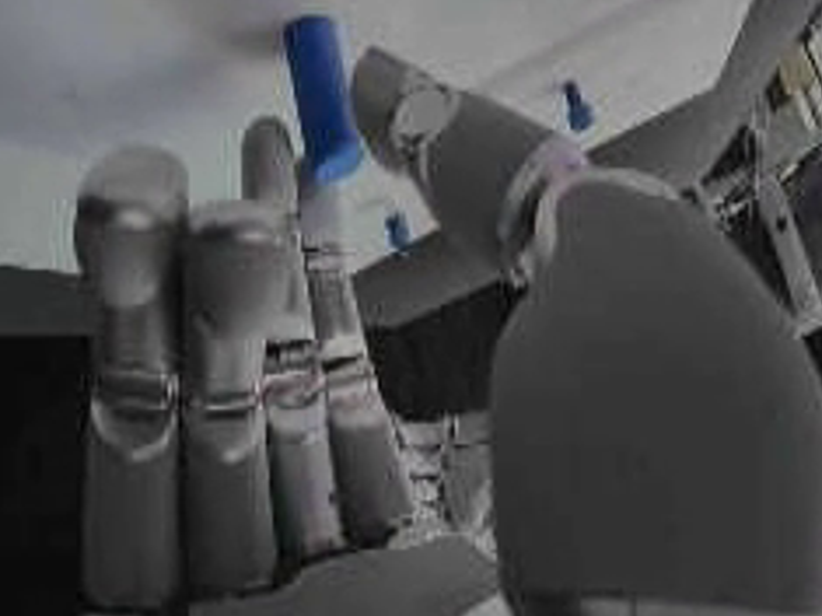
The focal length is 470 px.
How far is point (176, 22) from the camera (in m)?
0.11
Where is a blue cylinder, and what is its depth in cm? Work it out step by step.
Position in the image: (334, 145)
Endpoints: (307, 16), (338, 177)
Apparent size = √((338 − 307)² + (177 − 16)²) = 164 px
Physical size ≈ 4.1 cm
Distance from the camera = focal length × physical size ÷ apparent size = 470 × 4.1 ÷ 164 = 11.7 cm
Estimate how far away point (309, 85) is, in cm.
12.4
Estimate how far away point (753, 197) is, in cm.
114.4
